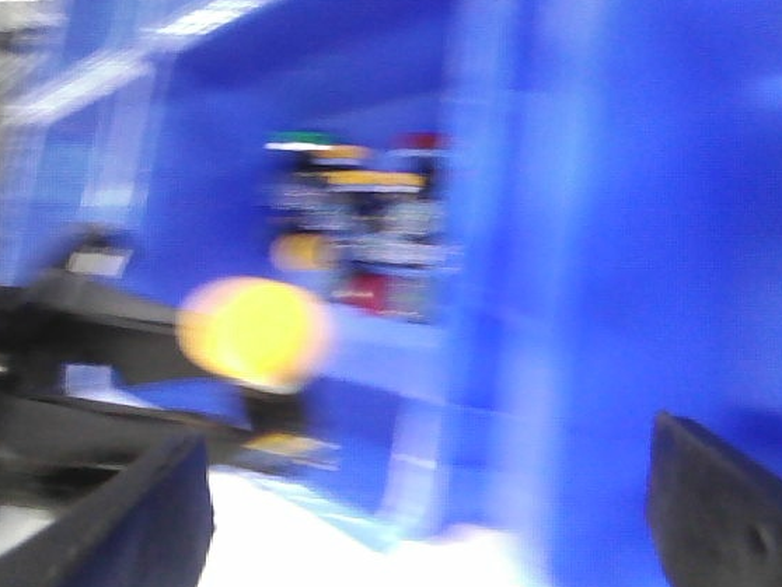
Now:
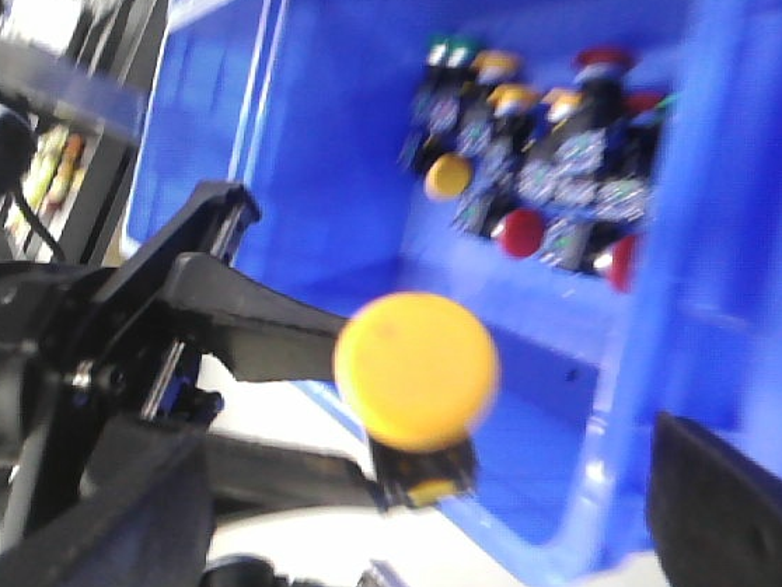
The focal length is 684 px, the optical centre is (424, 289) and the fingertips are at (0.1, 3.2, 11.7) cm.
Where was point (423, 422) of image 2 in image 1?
[278, 370]
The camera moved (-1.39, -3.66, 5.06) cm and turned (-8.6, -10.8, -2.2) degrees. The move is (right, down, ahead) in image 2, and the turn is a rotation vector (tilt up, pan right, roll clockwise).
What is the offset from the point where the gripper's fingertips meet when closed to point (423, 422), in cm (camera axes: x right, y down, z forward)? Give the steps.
In image 1: (278, 370)
Lens distortion: small
With the camera's turn undone = (278, 370) rotated by (8.6, 10.8, 2.2) degrees = (409, 263)
Disparity in y = 263 - 422 = -159 px
Pixels from centre = 263 - 289 = -26 px
Depth = (focal length * move down - pixels from centre * move ahead) / disparity = (684 * (-3.66) - (-26) * 5.06) / (-159) = (-2503.44 - (-131.56)) / (-159) = -2371.88 / (-159) = 14.9 cm
Right of the camera = (x - centre x) * depth / focal length = (423 - 424) * 14.9 / 684 = 0.0 cm
Down from the camera = (y - centre y) * depth / focal length = (422 - 289) * 14.9 / 684 = 2.9 cm
Offset = (right, down, depth) - fingertips = (0.0, 2.9, 14.9) - (0.1, 3.2, 11.7) = (-0.1, -0.3, 3.2) cm
Between the fingers? no
